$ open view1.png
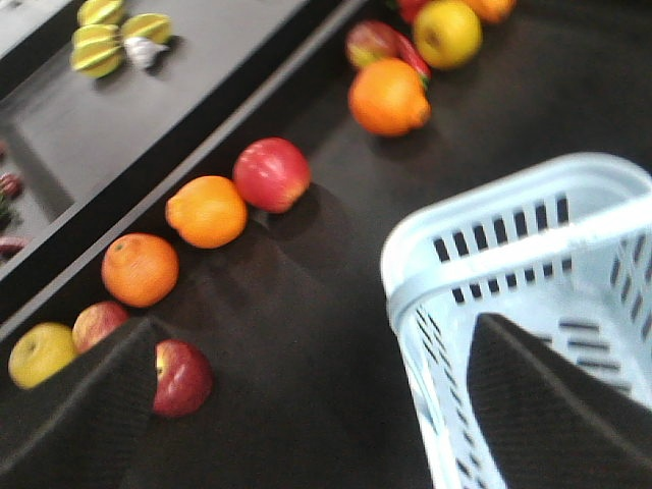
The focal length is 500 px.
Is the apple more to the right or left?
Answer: left
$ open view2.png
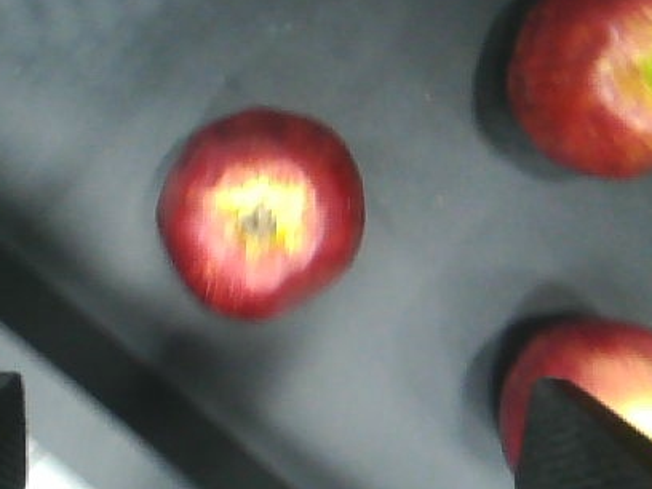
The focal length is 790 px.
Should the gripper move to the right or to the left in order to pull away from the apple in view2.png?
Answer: left
